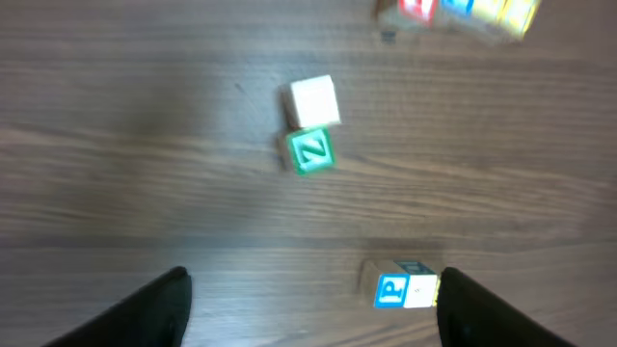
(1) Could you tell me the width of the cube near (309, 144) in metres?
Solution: roughly 0.030 m
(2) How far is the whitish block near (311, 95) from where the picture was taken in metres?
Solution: roughly 0.216 m
